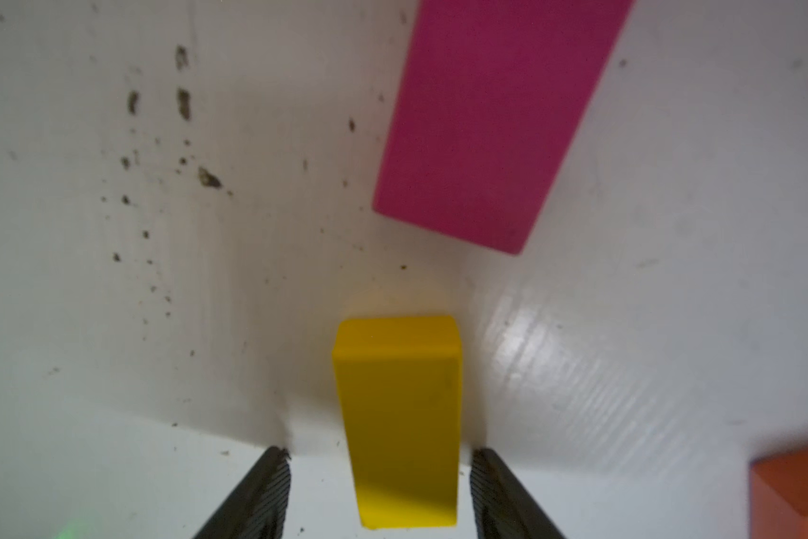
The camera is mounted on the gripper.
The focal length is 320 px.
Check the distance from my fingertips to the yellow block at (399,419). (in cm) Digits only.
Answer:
3.0
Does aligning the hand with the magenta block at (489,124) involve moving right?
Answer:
Yes.
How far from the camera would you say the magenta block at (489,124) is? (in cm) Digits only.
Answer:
4.9
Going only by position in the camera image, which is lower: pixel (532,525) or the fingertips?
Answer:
Pixel (532,525).
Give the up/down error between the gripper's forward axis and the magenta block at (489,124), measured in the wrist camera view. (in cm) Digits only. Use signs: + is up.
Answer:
8.7
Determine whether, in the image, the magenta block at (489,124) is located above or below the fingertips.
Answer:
Above.
